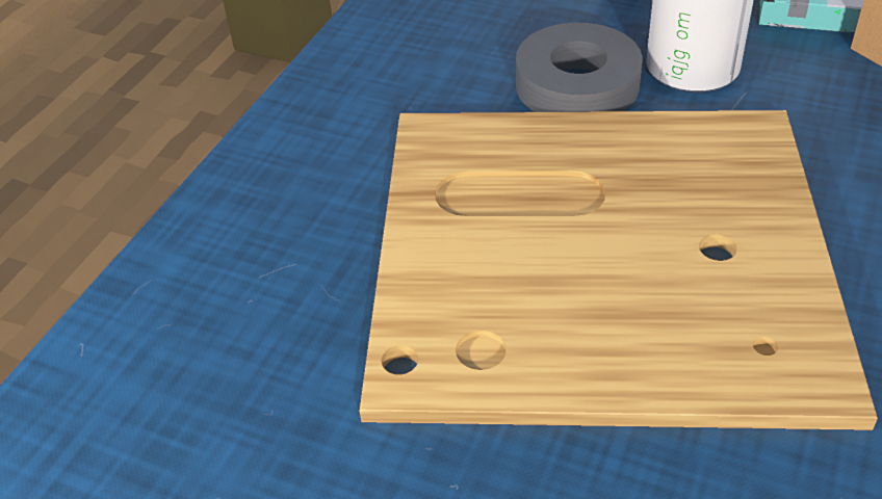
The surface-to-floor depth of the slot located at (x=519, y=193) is 0.3 cm.
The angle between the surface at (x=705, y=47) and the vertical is 0°.
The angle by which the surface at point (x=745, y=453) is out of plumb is 90°.
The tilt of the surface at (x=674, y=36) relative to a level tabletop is 90°.
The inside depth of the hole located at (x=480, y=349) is 0.4 cm.
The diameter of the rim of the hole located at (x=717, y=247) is 1.8 cm.
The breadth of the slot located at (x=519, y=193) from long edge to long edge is 3.4 cm.
